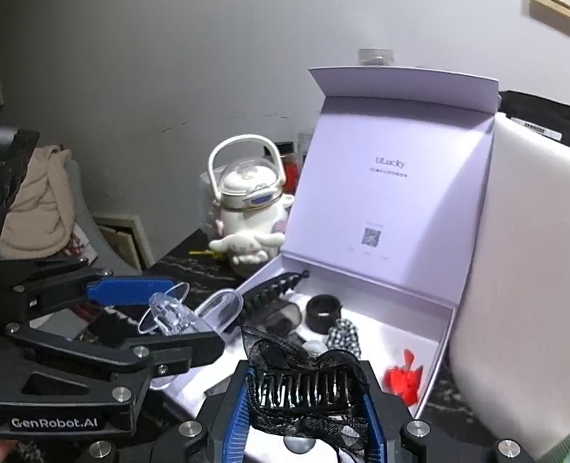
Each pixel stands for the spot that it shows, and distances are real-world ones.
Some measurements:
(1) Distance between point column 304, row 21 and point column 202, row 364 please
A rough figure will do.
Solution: 58 centimeters
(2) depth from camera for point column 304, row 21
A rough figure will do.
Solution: 48 centimeters
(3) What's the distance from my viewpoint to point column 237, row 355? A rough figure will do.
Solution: 32 centimeters
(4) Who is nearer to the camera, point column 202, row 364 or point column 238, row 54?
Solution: point column 202, row 364
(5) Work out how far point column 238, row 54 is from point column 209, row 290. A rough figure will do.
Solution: 47 centimeters
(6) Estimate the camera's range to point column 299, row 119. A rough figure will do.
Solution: 58 centimeters
